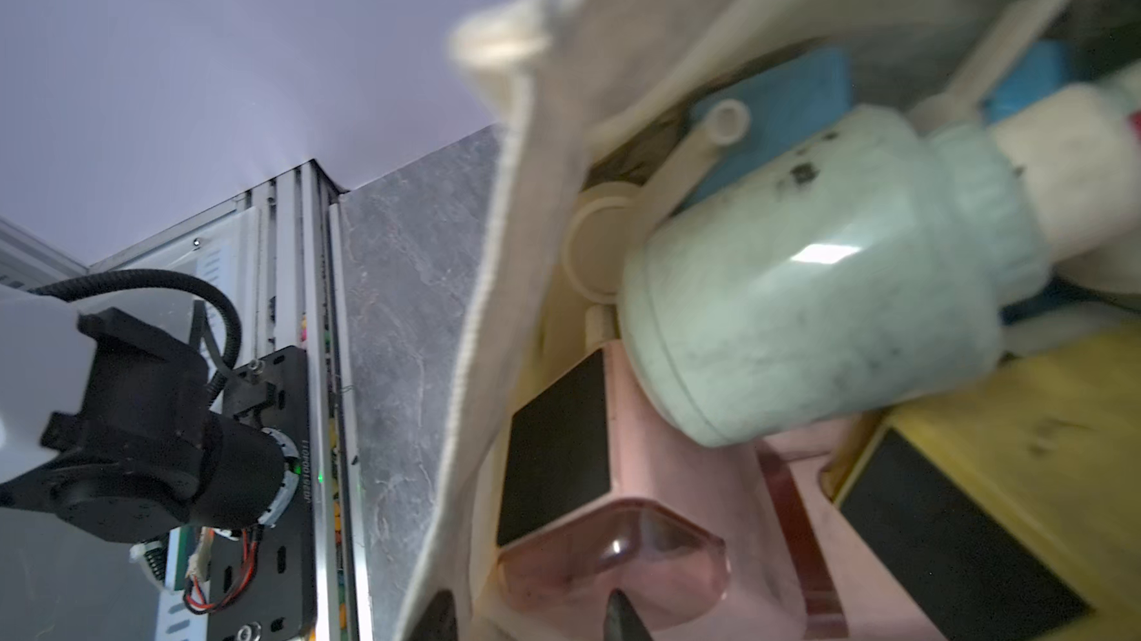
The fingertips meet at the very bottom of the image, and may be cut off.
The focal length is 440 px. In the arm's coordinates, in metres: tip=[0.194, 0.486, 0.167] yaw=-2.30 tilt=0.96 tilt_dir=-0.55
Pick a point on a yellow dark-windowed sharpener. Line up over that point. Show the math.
Yellow dark-windowed sharpener: pixel (957, 454)
Where the gripper would land: (599, 618)
Error right in the image ≈ 0.087 m
Error up in the image ≈ 0.027 m
Image right, in the arm's axes = (cos(yaw), sin(yaw)) = (cos(-2.30), sin(-2.30)) = (-0.666, -0.746)
Image up, in the arm's axes = (-sin(yaw), cos(yaw)) = (0.746, -0.666)
Move = error right × image right + error up × image up = 0.087 × (-0.666, -0.746) + 0.027 × (0.746, -0.666) = (-0.038, -0.083) m
Target = tip + move = (0.194, 0.486) + (-0.038, -0.083) = (0.156, 0.403) m
Length of the move = √((-0.038)² + (-0.083)²) = 0.091 m
Already lined up (within 0.02 m)? 0.091 ≥ 0.02, so no
